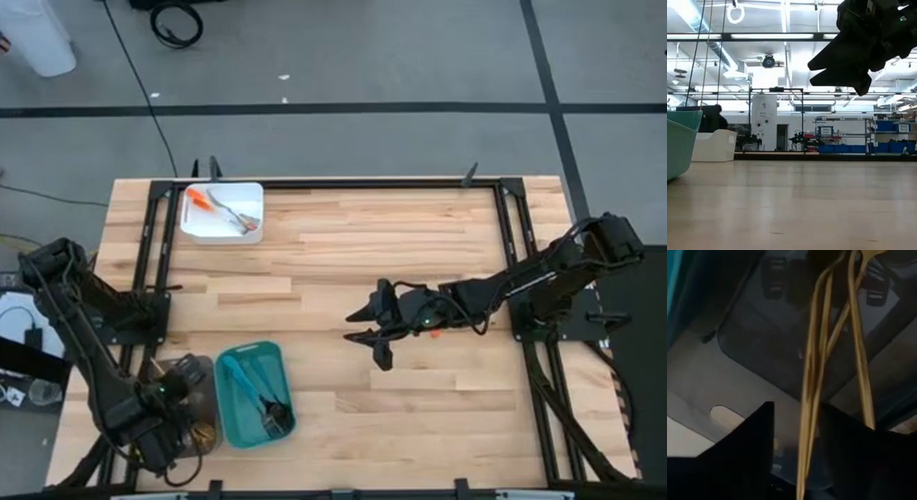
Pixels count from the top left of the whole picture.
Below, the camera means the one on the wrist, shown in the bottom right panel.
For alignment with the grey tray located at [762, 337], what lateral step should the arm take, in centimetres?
2.5 to the left
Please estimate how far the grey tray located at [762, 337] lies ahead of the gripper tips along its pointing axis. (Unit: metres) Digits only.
0.106
